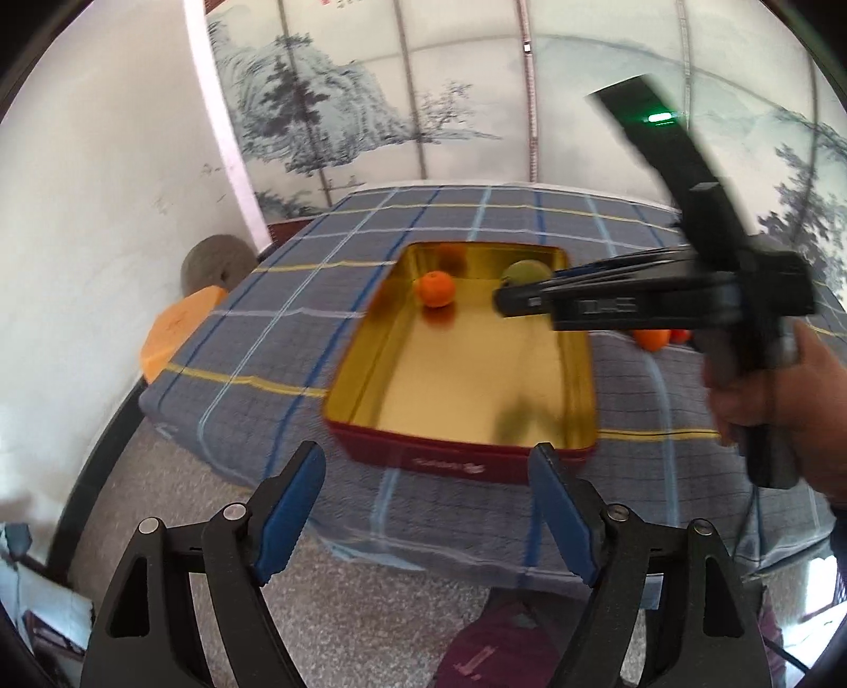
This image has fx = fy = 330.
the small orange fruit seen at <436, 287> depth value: 0.316 m
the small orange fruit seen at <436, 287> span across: 0.039 m
